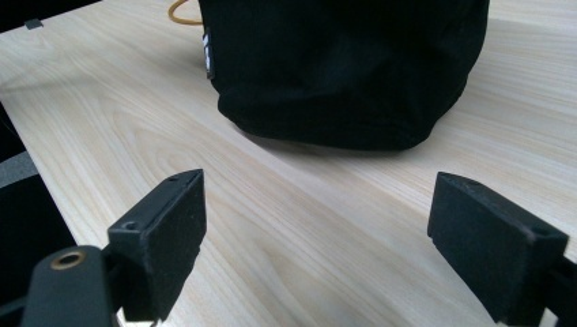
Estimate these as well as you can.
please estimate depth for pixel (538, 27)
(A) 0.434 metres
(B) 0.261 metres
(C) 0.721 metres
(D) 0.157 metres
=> B
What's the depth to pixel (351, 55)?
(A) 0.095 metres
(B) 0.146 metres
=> B
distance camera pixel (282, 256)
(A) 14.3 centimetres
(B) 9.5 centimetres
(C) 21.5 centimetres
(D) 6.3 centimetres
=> A
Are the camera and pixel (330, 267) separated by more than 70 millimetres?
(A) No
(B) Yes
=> B
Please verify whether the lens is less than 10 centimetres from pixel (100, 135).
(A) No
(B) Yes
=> A
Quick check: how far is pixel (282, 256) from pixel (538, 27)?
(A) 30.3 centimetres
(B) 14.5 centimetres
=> A
